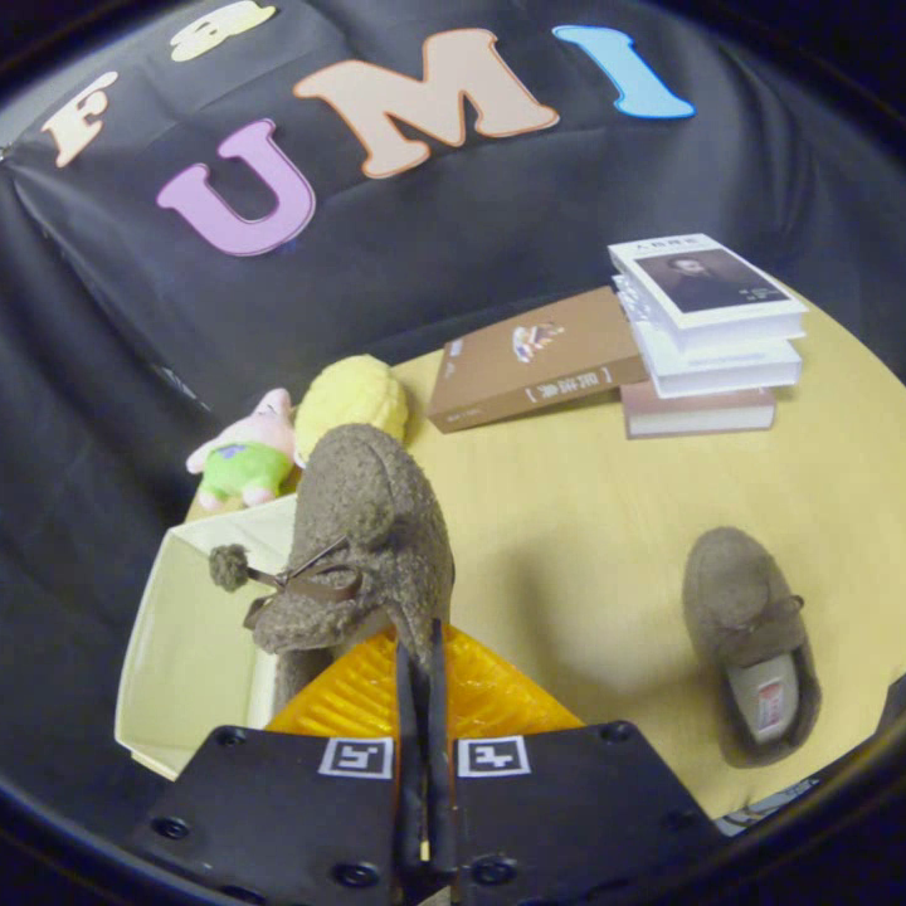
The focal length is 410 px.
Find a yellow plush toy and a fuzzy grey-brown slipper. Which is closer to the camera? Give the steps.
Yellow plush toy: pixel (357, 394), depth ≈ 51.2 cm
Fuzzy grey-brown slipper: pixel (744, 608), depth ≈ 19.5 cm
Depths: 19.5 < 51.2
Answer: fuzzy grey-brown slipper
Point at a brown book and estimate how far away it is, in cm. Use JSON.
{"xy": [548, 356], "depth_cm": 45.5}
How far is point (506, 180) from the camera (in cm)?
52.6
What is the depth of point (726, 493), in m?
0.32
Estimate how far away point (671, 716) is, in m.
0.22
